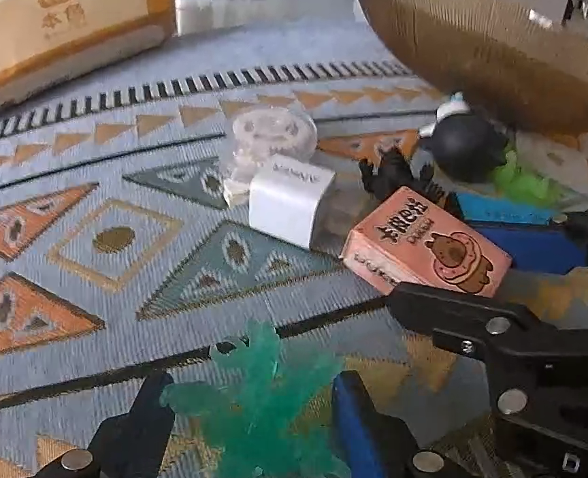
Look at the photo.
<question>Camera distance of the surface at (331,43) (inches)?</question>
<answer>14.0 inches</answer>
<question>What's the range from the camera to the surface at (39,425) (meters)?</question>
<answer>0.106 meters</answer>
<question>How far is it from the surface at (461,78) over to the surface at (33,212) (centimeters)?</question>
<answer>25.8 centimeters</answer>
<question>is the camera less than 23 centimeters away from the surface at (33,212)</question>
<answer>yes</answer>
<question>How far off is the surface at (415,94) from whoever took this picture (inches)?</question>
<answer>11.6 inches</answer>
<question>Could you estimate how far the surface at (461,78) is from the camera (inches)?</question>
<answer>9.5 inches</answer>
